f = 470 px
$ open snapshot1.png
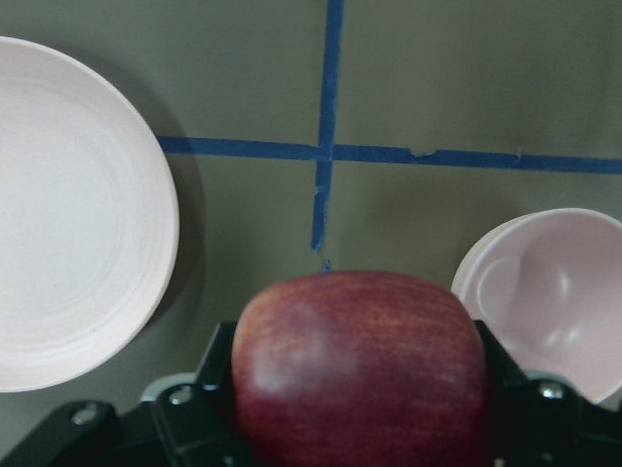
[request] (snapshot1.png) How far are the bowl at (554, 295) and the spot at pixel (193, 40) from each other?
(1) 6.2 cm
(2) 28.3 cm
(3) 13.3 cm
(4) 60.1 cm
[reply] (2)
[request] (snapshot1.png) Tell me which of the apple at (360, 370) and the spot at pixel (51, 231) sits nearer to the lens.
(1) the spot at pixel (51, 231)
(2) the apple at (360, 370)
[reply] (2)
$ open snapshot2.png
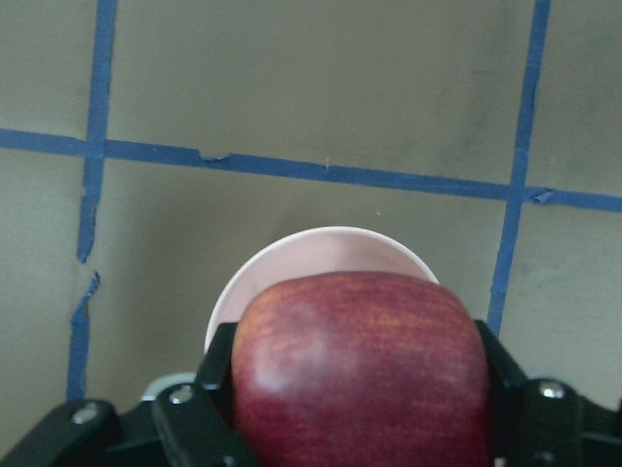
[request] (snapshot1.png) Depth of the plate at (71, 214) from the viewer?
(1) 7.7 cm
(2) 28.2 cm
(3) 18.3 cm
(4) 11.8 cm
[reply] (2)
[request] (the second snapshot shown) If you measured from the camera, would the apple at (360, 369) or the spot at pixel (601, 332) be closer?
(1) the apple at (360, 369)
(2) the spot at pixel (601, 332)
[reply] (1)
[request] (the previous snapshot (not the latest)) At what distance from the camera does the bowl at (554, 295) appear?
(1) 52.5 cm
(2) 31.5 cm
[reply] (2)
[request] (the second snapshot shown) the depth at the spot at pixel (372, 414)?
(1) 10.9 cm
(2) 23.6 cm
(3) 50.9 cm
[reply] (1)
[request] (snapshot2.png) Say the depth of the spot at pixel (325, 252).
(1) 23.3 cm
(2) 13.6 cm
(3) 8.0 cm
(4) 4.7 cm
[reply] (1)
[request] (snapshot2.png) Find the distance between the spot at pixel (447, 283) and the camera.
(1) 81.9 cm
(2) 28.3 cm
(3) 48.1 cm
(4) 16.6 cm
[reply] (2)
